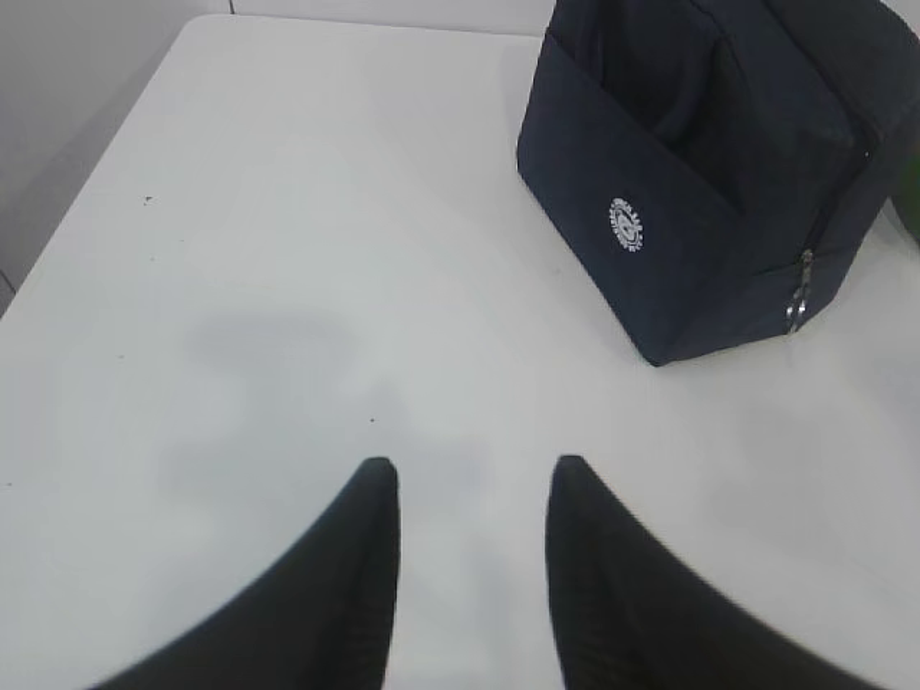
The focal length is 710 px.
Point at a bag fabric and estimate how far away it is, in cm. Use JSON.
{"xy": [713, 147], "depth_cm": 30.4}
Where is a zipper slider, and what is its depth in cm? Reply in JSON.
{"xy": [797, 308], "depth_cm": 35.6}
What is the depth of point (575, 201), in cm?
40.8
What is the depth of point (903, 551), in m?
0.310
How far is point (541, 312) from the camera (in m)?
0.388
